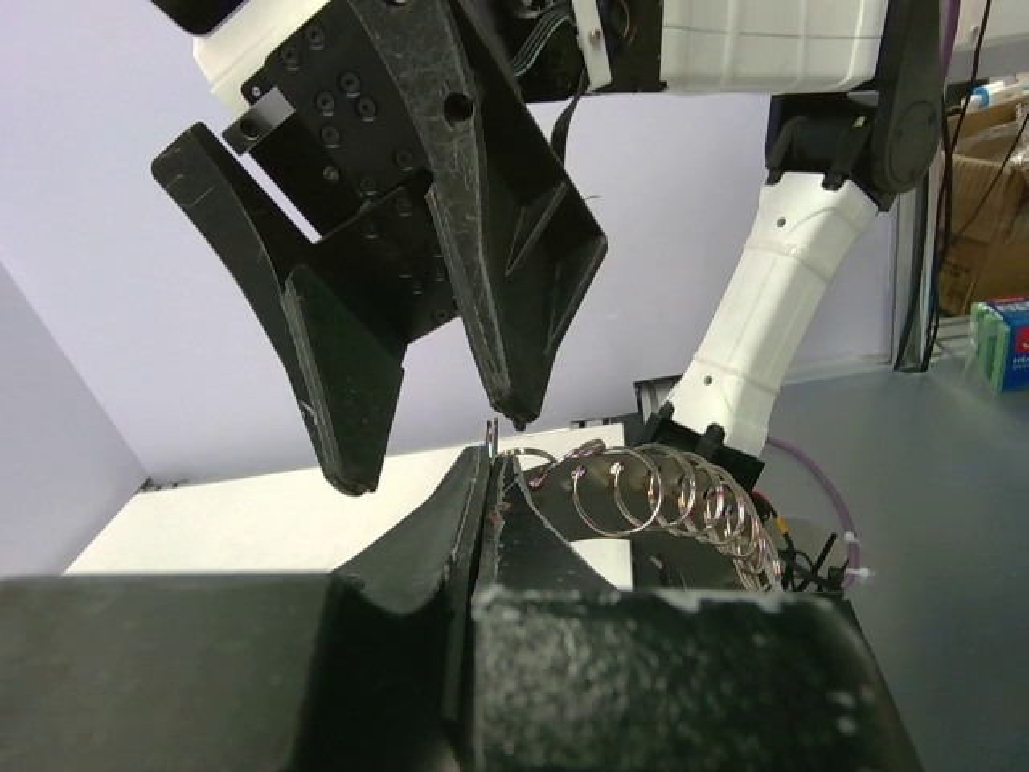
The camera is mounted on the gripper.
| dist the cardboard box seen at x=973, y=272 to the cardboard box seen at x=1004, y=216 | 7.2cm. |
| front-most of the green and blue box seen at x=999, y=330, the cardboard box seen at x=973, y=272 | The green and blue box. |
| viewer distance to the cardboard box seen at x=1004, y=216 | 69.5cm. |
